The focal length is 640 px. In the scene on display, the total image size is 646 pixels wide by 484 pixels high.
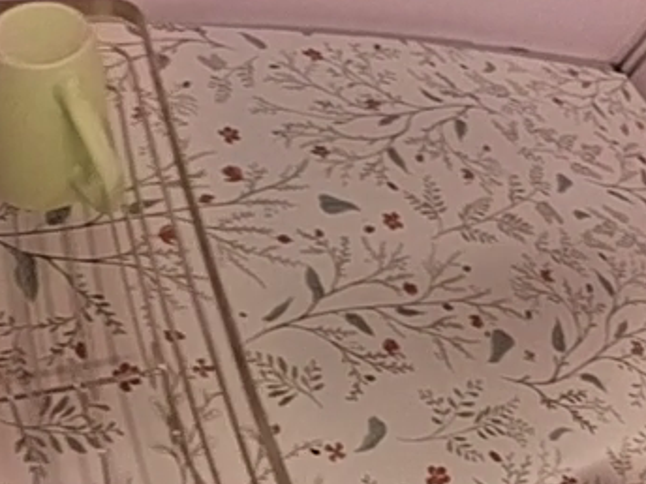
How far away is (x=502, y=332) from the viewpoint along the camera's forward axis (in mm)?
461

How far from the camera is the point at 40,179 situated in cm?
34.0

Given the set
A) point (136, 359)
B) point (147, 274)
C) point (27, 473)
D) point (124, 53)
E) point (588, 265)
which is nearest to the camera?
point (27, 473)

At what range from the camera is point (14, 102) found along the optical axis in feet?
0.98

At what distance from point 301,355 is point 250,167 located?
0.503 ft

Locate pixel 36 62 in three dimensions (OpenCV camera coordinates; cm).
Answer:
(-14.5, -8.9, 29.3)

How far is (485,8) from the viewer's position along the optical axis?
27.05 inches

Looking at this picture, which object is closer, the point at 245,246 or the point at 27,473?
the point at 27,473

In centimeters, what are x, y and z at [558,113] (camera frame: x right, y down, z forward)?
(26.3, -14.7, 67.8)

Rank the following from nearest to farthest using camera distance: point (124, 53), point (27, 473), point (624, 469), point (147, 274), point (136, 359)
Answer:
point (27, 473) → point (136, 359) → point (147, 274) → point (624, 469) → point (124, 53)

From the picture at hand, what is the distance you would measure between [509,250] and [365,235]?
0.432ft

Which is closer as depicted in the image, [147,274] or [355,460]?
[355,460]

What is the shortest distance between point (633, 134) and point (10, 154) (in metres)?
0.69

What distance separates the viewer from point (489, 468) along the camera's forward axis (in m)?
0.39

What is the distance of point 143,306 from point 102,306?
0.03 meters

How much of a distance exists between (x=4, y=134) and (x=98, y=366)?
0.458 feet

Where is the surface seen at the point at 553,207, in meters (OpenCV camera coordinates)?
(0.214, -0.033, 0.571)

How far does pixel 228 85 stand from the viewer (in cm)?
52.0

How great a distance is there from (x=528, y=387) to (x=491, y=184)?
0.20 meters

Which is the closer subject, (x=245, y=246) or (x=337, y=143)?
(x=245, y=246)

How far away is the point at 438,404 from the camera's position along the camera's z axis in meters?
0.41

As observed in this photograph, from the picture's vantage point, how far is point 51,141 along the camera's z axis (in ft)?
1.05

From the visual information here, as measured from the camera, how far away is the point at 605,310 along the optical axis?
0.52 metres
